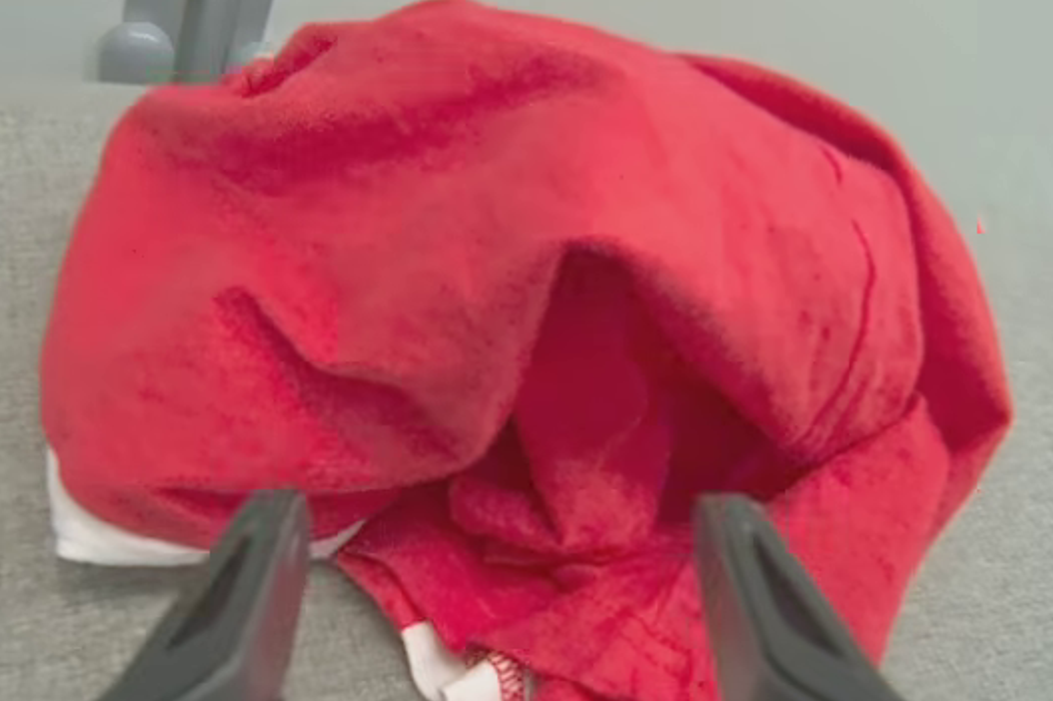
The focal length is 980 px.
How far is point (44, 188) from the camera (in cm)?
24.9
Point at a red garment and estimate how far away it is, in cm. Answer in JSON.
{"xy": [488, 282], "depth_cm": 14.2}
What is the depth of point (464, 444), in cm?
15.6
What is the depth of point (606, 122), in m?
0.149
